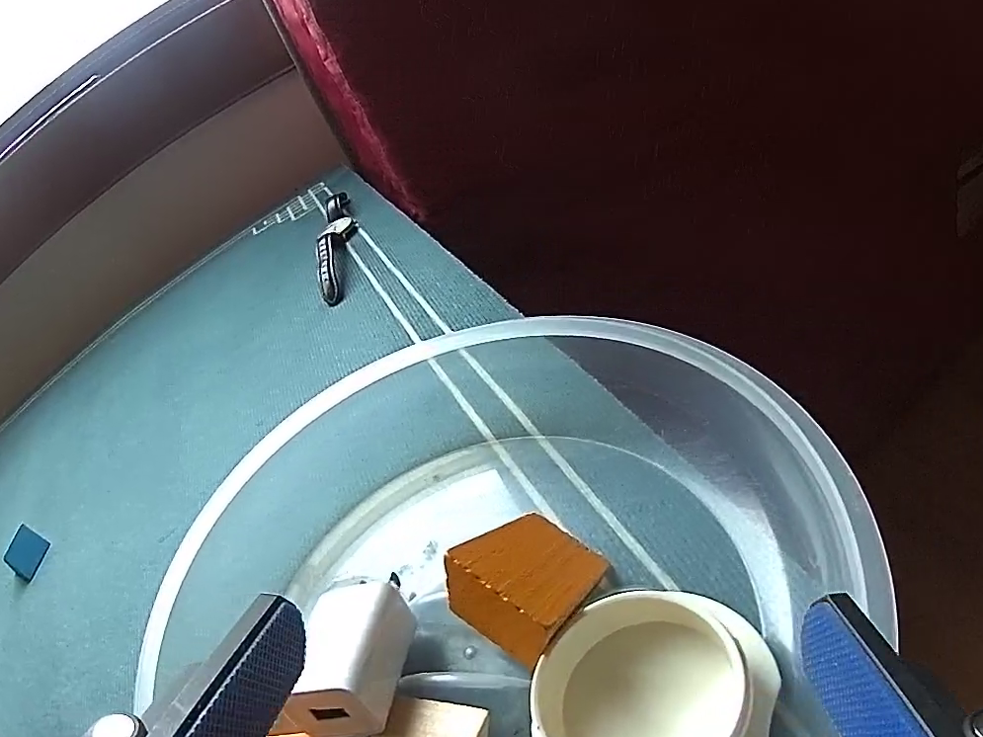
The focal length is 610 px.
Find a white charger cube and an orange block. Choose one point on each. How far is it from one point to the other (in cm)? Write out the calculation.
White charger cube: at (357, 662), depth ≈ 14.0 cm
Orange block: at (525, 583), depth ≈ 14.6 cm
Offset across the image ≈ 4.8 cm
Depth offset = 14.6 - 14.0 = 0.6 cm
Total distance = √(offset across the image² + depth offset²) = √(4.8² + 0.6²) = 4.8 cm
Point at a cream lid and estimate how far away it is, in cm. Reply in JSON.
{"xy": [653, 711], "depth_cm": 13.3}
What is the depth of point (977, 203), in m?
0.81
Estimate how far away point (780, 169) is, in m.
0.56
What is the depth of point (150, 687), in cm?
15.3
